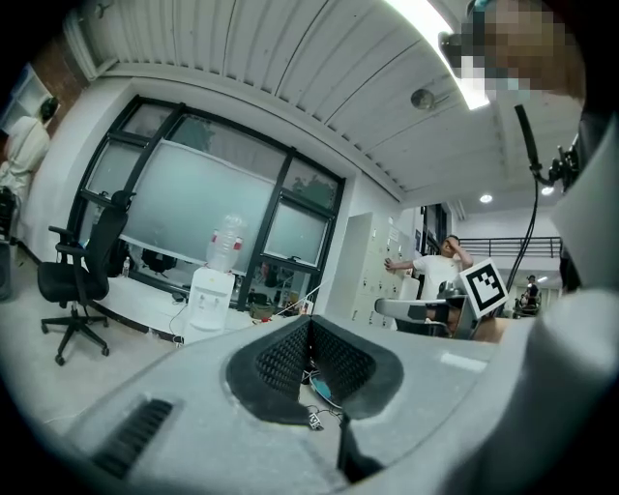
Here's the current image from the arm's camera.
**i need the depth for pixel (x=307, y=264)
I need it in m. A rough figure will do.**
About 1.9m

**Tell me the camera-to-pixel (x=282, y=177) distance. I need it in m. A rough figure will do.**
About 1.7m

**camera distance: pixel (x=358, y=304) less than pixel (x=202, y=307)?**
No

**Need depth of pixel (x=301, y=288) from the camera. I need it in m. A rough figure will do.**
About 2.1m

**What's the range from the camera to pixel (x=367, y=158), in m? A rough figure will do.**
About 2.0m

